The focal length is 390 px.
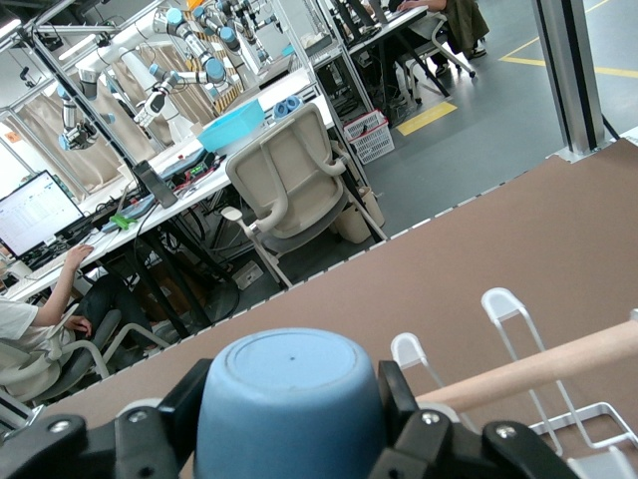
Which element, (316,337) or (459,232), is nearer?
(316,337)

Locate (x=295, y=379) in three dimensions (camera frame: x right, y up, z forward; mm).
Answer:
(-8, -41, 117)

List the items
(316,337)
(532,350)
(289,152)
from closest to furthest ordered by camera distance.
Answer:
(316,337)
(532,350)
(289,152)

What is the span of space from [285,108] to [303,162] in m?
0.77

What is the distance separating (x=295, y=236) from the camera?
1.65 meters

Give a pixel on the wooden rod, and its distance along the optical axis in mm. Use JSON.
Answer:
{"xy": [543, 367], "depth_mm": 175}

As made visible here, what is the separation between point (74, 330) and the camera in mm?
1774

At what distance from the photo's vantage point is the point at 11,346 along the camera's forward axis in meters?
1.54

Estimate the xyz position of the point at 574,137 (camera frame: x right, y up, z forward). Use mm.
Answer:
(362, 153, 549)

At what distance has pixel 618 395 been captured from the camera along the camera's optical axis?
0.30 meters

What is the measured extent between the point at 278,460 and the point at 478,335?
356mm

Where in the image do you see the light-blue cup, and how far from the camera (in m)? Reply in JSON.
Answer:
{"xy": [288, 405], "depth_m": 0.108}

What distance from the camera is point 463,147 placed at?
2.46 meters

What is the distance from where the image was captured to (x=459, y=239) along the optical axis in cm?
55.0

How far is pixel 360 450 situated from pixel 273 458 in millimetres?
27

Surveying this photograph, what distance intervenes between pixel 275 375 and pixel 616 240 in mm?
453

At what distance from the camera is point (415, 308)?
0.49 meters

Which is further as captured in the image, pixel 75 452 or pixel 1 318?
pixel 1 318

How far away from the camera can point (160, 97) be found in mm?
2671
